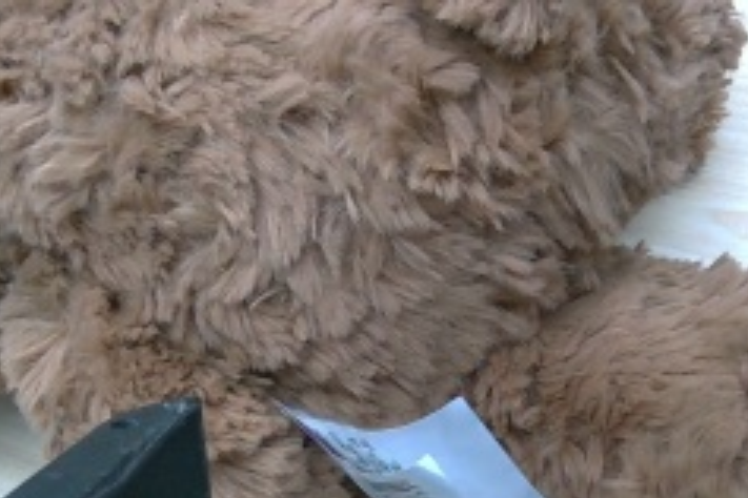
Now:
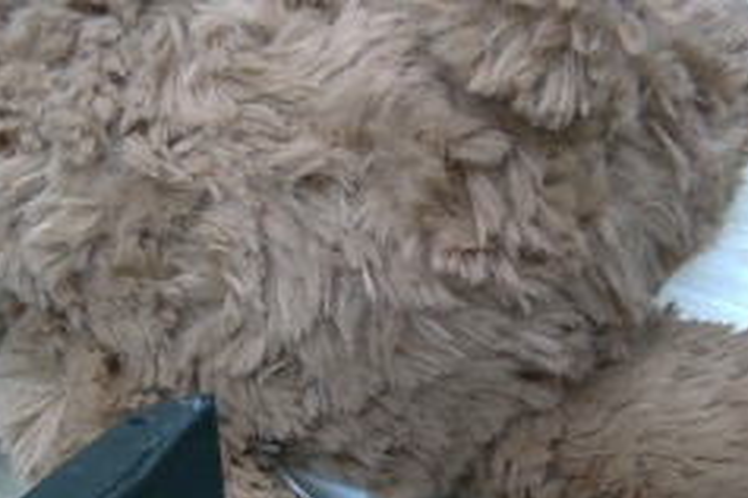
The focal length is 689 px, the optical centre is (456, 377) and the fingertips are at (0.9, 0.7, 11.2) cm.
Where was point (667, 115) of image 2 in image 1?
[624, 49]
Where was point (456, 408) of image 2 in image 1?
[438, 335]
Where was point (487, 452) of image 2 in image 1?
[470, 382]
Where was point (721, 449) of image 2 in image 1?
[687, 362]
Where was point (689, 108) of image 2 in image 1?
[645, 45]
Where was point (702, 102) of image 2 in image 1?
[660, 44]
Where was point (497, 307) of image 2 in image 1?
[472, 230]
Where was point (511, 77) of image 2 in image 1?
[475, 7]
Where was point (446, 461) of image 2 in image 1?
[431, 392]
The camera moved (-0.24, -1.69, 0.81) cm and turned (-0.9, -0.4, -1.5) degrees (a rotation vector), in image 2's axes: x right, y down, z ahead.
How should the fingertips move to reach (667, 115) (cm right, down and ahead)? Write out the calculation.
Match in image 1: (624, 49)
Lens distortion: small
With the camera's turn undone = (624, 49) rotated by (0.9, 0.4, 1.5) degrees = (639, 40)
Parallax in y = 40 - 115 = -75 px
Pixels from centre = 40 - 377 = -337 px
Depth = (focal length · move down - pixels from centre · move ahead) / parallax = (689 · (-1.69) - (-337) · 0.81) / (-75) = (-1164.41 - (-272.97)) / (-75) = -891.44 / (-75) = 11.9 cm
Right of the camera = (x - centre x) · depth / focal length = (667 - 456) · 11.9 / 689 = 3.6 cm
Down from the camera = (y - centre y) · depth / focal length = (115 - 377) · 11.9 / 689 = -4.5 cm
From the fingertips = (right, down, depth) - fingertips = (3.6, -4.5, 11.9) - (0.9, 0.7, 11.2) = (2.7, -5.2, 0.7) cm
Between the fingers? no
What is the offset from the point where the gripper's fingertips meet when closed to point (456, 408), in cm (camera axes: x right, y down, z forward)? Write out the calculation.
Match in image 1: (438, 335)
Lens distortion: small
With the camera's turn undone = (438, 335) rotated by (0.9, 0.4, 1.5) degrees = (444, 324)
Parallax in y = 324 - 408 = -84 px
Pixels from centre = 324 - 377 = -53 px
Depth = (focal length · move down - pixels from centre · move ahead) / parallax = (689 · (-1.69) - (-53) · 0.81) / (-84) = (-1164.41 - (-42.93)) / (-84) = -1121.48 / (-84) = 13.4 cm
Right of the camera = (x - centre x) · depth / focal length = (456 - 456) · 13.4 / 689 = 0.0 cm
Down from the camera = (y - centre y) · depth / focal length = (408 - 377) · 13.4 / 689 = 0.6 cm
From the fingertips = (right, down, depth) - fingertips = (0.0, 0.6, 13.4) - (0.9, 0.7, 11.2) = (-0.9, -0.1, 2.2) cm
Between the fingers? no
